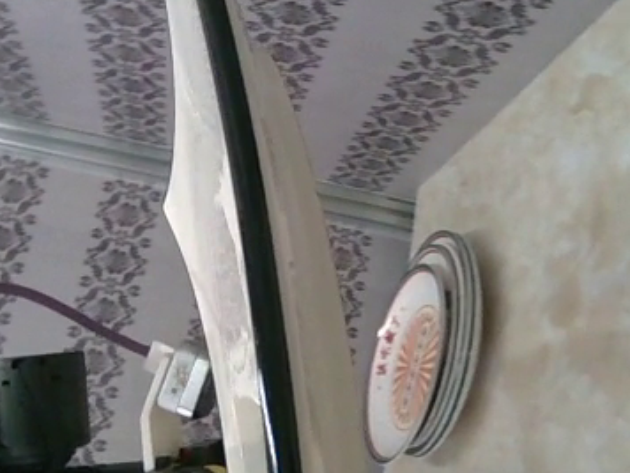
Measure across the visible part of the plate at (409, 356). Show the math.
Actual span: about 17.5 cm
Edges: (385, 460), (429, 265)
Span in the image = sqrt((429 - 385)^2 + (460 - 265)^2) = 200 px
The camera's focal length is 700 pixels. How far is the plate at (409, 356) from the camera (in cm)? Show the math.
Distance from the camera = focal length * actual span / span in the image = 700 * 17.5 / 200 = 61.2 cm
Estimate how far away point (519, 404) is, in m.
0.48
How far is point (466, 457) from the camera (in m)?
0.56
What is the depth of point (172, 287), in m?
0.83
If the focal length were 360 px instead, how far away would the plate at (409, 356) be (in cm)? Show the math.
Distance from the camera = focal length * actual span / span in the image = 360 * 17.5 / 200 = 31.5 cm
